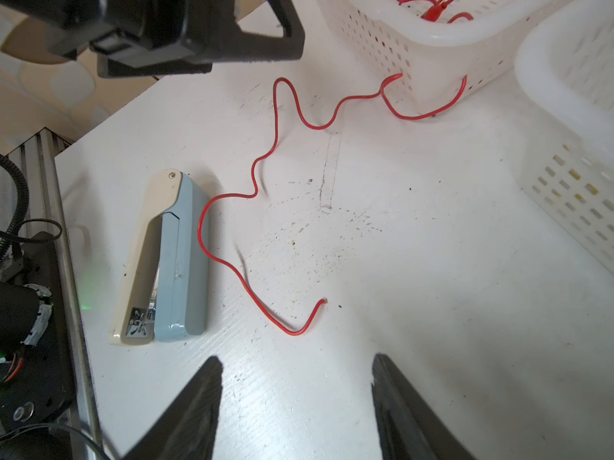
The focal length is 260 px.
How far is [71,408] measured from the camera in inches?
8.75

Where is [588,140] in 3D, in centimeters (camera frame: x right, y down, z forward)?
(11.9, -3.6, 11.3)

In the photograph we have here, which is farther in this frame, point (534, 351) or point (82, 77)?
point (82, 77)

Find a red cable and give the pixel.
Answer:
(235, 195)

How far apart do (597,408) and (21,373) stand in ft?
1.441

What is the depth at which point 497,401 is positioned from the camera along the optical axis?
0.554 feet

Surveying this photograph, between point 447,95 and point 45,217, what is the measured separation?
1.558 ft

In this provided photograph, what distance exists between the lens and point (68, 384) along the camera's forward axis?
227 mm

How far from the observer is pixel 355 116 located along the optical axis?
276 millimetres

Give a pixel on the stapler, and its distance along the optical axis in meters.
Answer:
[174,254], 0.220 meters

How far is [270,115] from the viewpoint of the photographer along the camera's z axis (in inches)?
12.00

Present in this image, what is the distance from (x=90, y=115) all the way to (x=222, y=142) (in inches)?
12.09

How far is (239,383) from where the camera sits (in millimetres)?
204

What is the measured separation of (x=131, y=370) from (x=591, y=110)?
0.344 metres

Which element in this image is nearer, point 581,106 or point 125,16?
point 125,16

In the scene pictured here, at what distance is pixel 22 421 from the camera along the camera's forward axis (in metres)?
0.213

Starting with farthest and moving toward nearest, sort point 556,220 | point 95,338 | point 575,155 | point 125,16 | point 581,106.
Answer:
point 95,338, point 556,220, point 575,155, point 581,106, point 125,16

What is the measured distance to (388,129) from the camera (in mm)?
261

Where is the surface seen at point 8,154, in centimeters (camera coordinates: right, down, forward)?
(-49.1, -11.6, 40.2)
